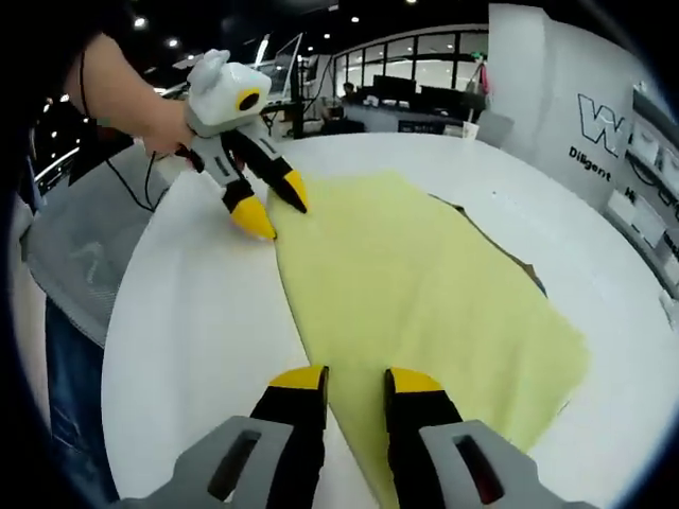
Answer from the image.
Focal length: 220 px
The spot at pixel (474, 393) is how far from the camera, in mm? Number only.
106
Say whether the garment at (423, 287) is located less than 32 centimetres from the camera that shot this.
yep
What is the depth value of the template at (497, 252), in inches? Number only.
8.0
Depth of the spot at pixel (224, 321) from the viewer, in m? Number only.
0.145
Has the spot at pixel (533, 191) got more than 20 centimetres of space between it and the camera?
yep
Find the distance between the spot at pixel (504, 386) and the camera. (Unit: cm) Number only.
10.4
